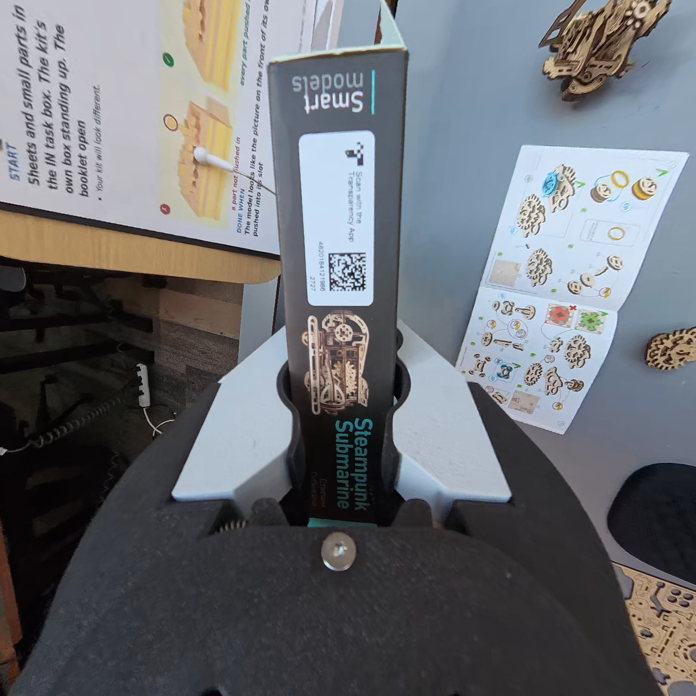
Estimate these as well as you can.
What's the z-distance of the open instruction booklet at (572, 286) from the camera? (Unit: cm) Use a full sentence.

In this image, the depth of the open instruction booklet at (572, 286) is roughly 32.3 centimetres.

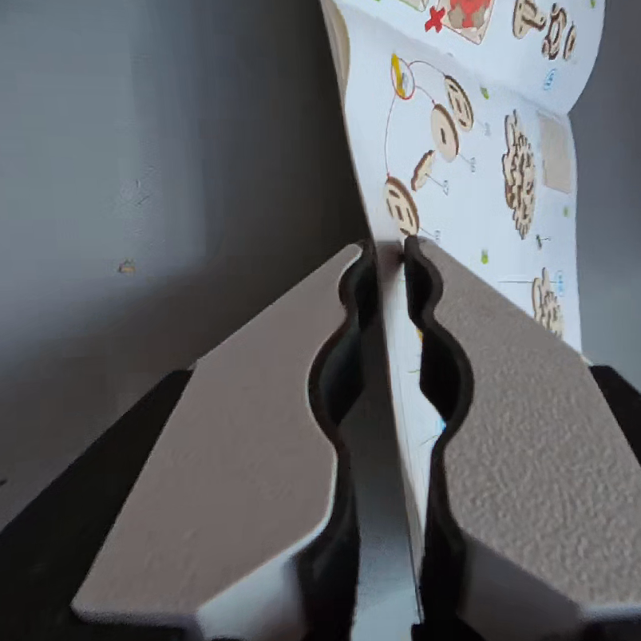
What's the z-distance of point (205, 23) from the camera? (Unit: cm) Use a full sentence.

In this image, the depth of point (205, 23) is roughly 16.0 centimetres.

